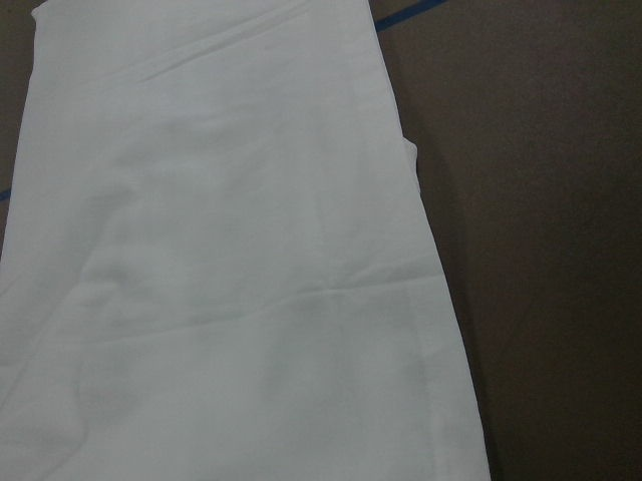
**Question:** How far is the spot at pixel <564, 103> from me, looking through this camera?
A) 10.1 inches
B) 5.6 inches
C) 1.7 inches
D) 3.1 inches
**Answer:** A

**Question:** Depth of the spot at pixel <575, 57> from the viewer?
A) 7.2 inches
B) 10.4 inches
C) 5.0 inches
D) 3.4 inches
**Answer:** B

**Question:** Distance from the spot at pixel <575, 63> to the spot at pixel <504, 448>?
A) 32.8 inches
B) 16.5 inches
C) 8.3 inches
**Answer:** C

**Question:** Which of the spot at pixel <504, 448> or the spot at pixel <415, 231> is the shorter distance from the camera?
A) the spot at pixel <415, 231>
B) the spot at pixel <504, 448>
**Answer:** B

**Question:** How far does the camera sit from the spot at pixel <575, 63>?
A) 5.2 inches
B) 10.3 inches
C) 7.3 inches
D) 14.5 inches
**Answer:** B

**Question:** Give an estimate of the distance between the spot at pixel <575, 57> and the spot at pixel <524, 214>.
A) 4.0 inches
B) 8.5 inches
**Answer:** A

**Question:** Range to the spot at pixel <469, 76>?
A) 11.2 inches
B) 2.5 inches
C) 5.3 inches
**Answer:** A

